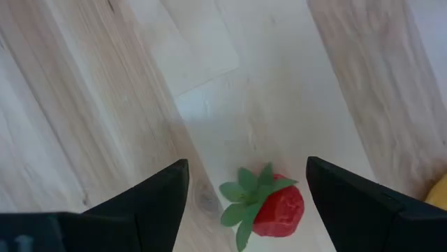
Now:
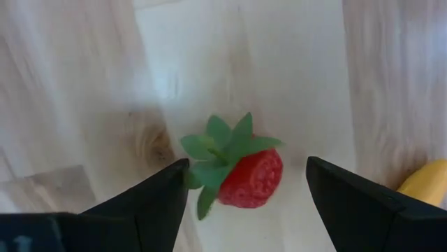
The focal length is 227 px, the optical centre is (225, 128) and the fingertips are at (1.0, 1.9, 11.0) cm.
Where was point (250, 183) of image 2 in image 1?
[277, 215]
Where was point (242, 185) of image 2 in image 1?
[271, 218]
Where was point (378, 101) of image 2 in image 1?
[382, 126]
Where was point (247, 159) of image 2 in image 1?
[273, 196]
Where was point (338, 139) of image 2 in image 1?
[354, 164]
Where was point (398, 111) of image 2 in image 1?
[404, 131]
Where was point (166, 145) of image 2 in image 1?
[211, 192]
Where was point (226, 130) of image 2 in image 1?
[253, 179]
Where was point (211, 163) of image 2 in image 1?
[243, 204]
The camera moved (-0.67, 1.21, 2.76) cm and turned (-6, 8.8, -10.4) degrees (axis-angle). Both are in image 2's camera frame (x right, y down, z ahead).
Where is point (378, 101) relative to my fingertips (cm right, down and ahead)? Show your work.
Same point in image 1: (382, 126)
Lens distortion: small
Without the rotation = (382, 126) rotated by (6, -8.8, 10.4) degrees = (335, 126)
Disparity in x = 335 - 378 = -43 px
Pixels from centre = 335 - 225 = 110 px
Depth = (focal length * move right - pixels from centre * move ahead) / disparity = (227 * (-0.67) - 110 * 2.76) / (-43) = (-152.09 - 303.6) / (-43) = -455.69 / (-43) = 10.6 cm
Right of the camera = (x - centre x) * depth / focal length = (378 - 225) * 10.6 / 227 = 7.1 cm
Down from the camera = (y - centre y) * depth / focal length = (101 - 128) * 10.6 / 227 = -1.3 cm
Offset = (right, down, depth) - fingertips = (7.1, -1.3, 10.6) - (1.0, 1.9, 11.0) = (6.1, -3.2, -0.4) cm
Between the fingers? no
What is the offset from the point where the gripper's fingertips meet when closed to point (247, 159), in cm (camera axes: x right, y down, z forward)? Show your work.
Same point in image 1: (273, 196)
Lens distortion: small, but there's too little parallax to triangulate reliably
Depth ~ 10.4 cm
Right of the camera = (x - centre x) * depth / focal length = (247 - 225) * 10.4 / 227 = 1.0 cm
Down from the camera = (y - centre y) * depth / focal length = (159 - 128) * 10.4 / 227 = 1.4 cm
Offset = (right, down, depth) - fingertips = (1.0, 1.4, 10.4) - (1.0, 1.9, 11.0) = (0.0, -0.5, -0.6) cm
Between the fingers? yes
